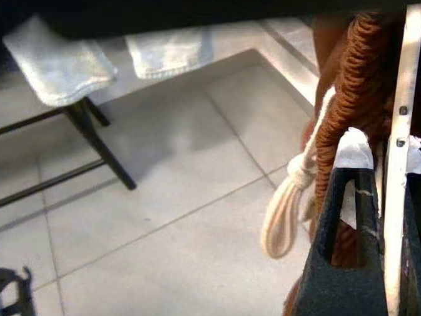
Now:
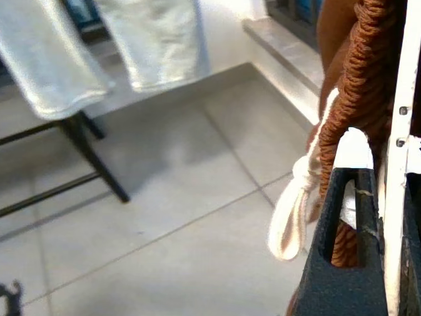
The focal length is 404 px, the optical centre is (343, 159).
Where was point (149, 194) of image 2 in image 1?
[155, 181]
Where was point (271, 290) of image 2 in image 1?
[277, 276]
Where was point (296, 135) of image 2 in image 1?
[301, 122]
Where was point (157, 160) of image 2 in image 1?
[162, 146]
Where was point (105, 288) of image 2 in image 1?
[113, 273]
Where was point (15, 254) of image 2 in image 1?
[24, 240]
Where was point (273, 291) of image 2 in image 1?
[279, 277]
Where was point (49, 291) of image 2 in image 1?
[58, 277]
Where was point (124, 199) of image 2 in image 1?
[131, 185]
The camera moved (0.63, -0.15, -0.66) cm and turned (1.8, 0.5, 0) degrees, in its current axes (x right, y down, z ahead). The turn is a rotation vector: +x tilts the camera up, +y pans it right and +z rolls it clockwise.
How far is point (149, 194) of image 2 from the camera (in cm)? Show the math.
In image 1: (155, 181)
Lens distortion: small
Without the rotation = (155, 181) rotated by (-1.8, -0.5, 0) degrees = (150, 194)
Disparity in x = 150 - 149 = 1 px, too small to triangulate
Estimated depth ~ 125.5 cm
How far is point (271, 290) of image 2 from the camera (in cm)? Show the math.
In image 1: (277, 276)
Lens distortion: small
Without the rotation = (277, 276) rotated by (-1.8, -0.5, 0) degrees = (273, 290)
Disparity in x = 273 - 271 = 2 px, too small to triangulate
Estimated depth ~ 100.5 cm
